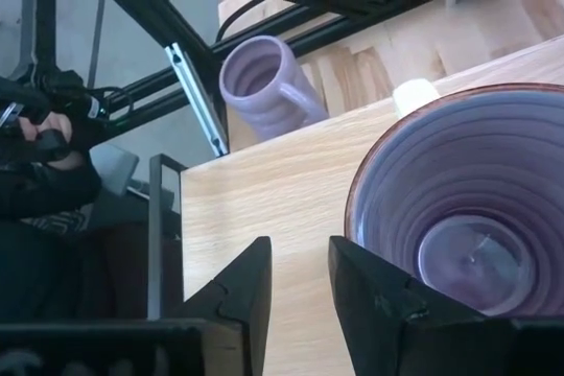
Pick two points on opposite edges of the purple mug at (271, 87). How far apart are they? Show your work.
Real span ~ 8.1 cm
Opposite edges: (235, 109), (301, 70)
Apparent span = sqrt((301 - 235)**2 + (109 - 70)**2) = 77 px
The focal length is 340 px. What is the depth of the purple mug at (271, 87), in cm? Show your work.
Distance = focal length * real span / apparent span = 340 * 8.1 / 77 = 35.8 cm
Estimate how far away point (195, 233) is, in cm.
26.2
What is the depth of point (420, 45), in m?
0.390
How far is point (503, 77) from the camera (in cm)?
19.9
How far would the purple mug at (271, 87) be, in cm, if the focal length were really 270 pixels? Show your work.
Distance = focal length * real span / apparent span = 270 * 8.1 / 77 = 28.4 cm
